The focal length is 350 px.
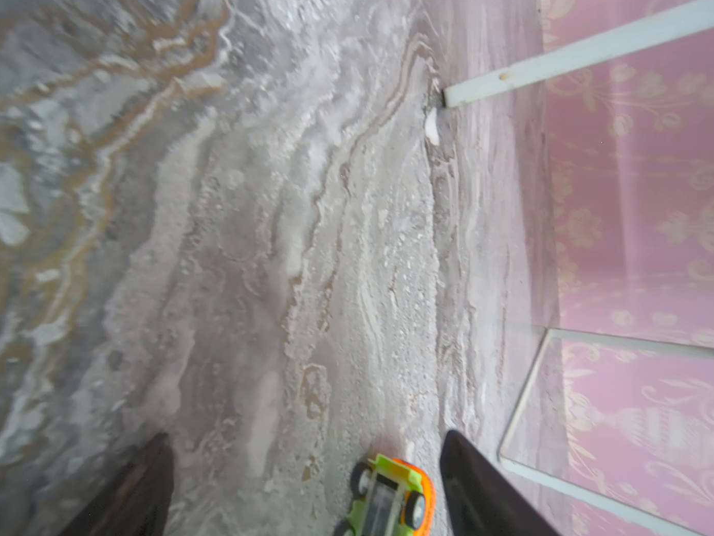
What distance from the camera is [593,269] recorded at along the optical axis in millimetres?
529

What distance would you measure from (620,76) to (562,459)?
1.572 feet

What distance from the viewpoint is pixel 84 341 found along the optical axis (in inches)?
2.97

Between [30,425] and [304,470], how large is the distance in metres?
0.097

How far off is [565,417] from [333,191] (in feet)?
1.899

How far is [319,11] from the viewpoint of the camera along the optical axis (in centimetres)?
13.7

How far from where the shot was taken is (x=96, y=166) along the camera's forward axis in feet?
0.249

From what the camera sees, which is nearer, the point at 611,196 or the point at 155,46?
the point at 155,46

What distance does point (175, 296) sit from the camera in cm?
9.3

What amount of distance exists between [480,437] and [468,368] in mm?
62

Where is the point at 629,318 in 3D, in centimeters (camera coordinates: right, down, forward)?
(35.4, 6.1, 52.7)

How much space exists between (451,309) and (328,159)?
0.143m

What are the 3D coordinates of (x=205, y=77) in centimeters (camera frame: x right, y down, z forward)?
(-4.7, -5.5, 9.8)

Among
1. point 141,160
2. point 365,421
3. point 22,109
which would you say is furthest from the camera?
point 365,421

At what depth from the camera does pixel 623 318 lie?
530mm

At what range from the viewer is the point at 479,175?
281mm

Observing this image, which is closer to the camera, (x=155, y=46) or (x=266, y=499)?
(x=155, y=46)

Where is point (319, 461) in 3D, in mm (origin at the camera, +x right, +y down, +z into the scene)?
(-17, 75, 146)

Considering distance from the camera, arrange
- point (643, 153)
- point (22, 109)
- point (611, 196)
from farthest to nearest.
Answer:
point (611, 196), point (643, 153), point (22, 109)

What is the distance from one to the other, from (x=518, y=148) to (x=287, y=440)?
340mm

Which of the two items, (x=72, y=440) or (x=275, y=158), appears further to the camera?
(x=275, y=158)

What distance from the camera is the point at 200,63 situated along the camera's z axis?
9.7 cm

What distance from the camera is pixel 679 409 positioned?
534mm
